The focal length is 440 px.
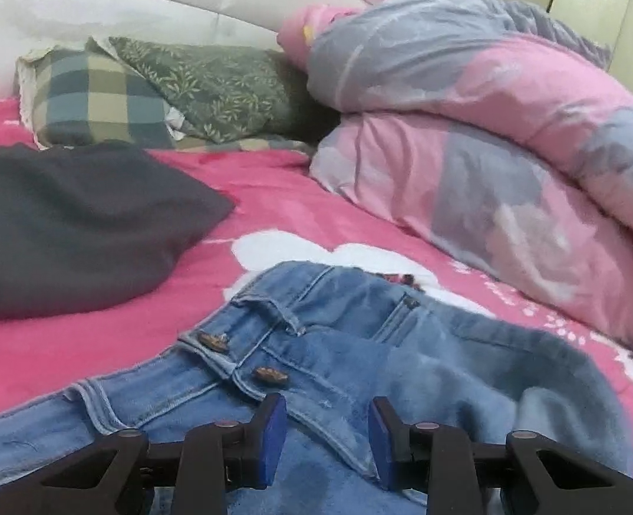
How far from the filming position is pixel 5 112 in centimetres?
43.6

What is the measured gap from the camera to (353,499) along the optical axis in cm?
16.1

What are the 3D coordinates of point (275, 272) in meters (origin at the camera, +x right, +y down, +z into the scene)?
(-0.027, 0.010, 0.293)

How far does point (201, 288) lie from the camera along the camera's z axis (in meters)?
0.296

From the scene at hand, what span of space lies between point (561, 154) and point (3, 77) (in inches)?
30.19

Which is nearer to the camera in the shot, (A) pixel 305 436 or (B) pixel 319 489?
(B) pixel 319 489

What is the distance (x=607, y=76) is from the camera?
1.643 ft

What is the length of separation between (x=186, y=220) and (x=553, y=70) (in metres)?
0.491

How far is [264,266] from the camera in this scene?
1.172ft

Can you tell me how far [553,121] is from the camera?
475 millimetres

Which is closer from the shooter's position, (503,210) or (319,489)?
(319,489)

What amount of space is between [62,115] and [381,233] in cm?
41.4

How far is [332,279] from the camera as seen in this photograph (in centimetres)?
30.3

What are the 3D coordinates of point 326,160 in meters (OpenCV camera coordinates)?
(0.014, -0.140, 0.623)

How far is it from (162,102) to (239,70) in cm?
15.7

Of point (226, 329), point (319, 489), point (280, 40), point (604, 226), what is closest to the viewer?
point (319, 489)

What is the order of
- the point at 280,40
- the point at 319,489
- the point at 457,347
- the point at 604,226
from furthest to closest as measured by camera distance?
the point at 280,40 → the point at 604,226 → the point at 457,347 → the point at 319,489

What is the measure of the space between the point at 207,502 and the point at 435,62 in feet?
1.972

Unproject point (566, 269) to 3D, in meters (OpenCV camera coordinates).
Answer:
(0.311, 0.008, 0.489)

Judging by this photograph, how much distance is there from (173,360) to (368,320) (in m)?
0.140

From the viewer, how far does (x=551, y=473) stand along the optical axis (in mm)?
72

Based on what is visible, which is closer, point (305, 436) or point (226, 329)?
point (305, 436)

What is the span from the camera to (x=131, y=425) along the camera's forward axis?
0.538 ft
